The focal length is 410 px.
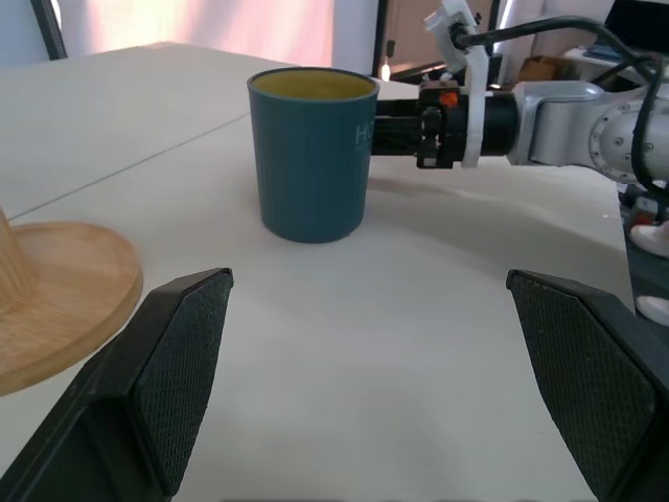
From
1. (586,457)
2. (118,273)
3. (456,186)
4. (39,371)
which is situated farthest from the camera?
(456,186)

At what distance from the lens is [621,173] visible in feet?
0.849

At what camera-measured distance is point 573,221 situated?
0.319 meters

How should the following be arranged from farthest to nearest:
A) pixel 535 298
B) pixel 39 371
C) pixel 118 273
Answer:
pixel 118 273 > pixel 39 371 > pixel 535 298

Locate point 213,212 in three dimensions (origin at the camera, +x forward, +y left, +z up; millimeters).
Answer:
(305, 89, 28)

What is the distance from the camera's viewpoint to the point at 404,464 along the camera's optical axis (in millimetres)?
158

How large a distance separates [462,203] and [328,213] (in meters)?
0.124

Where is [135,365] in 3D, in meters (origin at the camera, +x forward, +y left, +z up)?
(0.060, 0.029, -0.017)

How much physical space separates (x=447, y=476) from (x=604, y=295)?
0.110 metres

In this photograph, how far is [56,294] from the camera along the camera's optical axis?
0.707 feet

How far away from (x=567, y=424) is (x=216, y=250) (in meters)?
0.229

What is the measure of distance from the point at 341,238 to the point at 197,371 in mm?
210

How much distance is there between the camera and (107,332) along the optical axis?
20.6cm

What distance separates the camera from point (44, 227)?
263mm

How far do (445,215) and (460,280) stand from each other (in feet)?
0.249

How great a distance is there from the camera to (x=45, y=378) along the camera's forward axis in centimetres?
18.7

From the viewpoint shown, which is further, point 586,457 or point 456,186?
point 456,186

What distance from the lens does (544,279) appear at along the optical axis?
0.090m

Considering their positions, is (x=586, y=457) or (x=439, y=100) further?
(x=439, y=100)

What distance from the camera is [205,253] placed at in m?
0.266

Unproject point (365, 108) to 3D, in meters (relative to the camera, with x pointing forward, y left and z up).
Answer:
(0.235, -0.017, 0.082)

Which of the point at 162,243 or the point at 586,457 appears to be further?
the point at 162,243

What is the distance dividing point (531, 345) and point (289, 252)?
193 millimetres
